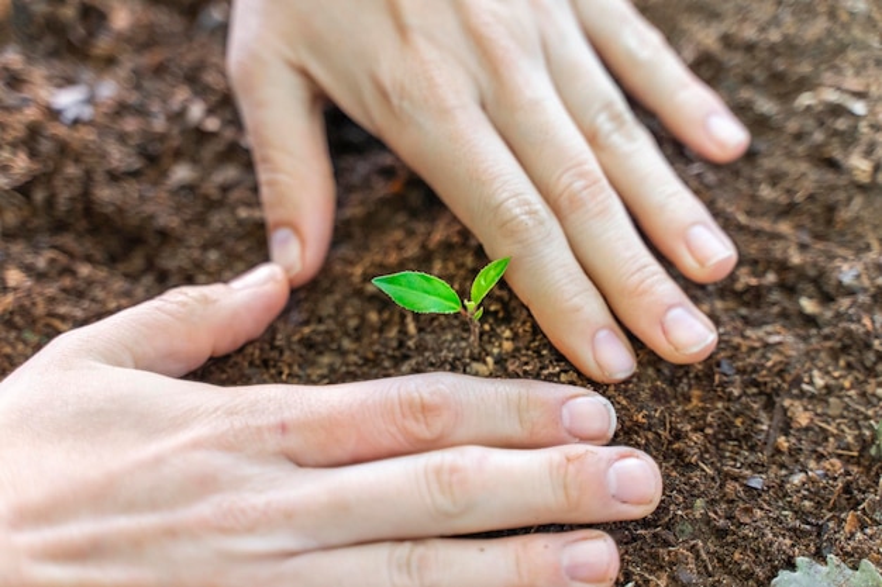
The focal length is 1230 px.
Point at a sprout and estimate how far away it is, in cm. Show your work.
Pixel: (441, 293)
Edges: (371, 282), (489, 292)
Apparent span = √((489 - 371)² + (292 - 282)²) = 118 px
True span ≈ 2.4 cm
Depth = focal length × true span / apparent span = 1230 × 2.4 / 118 = 25.0 cm
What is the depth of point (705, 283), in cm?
29.4
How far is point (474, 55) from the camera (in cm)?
29.6
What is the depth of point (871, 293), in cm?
29.3
